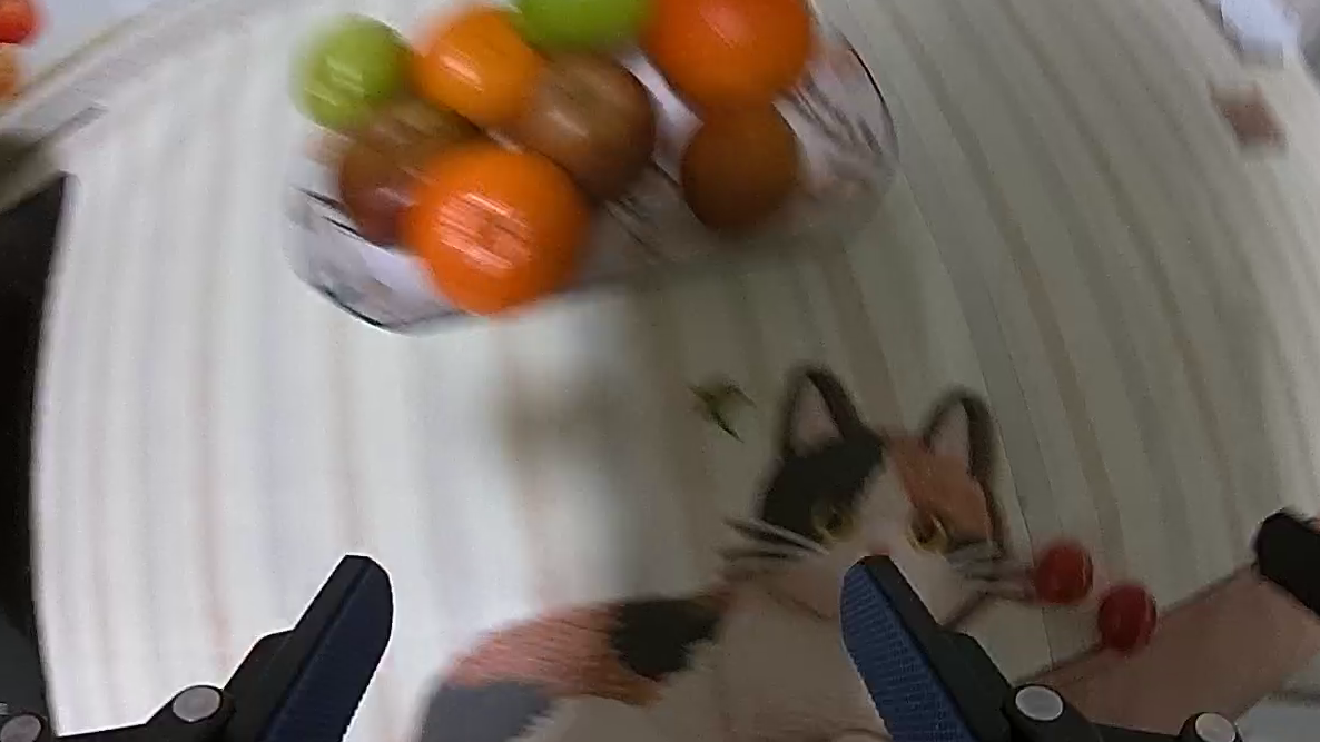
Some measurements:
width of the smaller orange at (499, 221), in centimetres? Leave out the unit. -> 6.1
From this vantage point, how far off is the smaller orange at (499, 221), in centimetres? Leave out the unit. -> 23.1
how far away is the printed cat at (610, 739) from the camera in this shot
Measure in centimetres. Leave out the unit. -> 23.9
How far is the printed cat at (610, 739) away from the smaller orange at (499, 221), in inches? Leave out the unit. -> 7.8
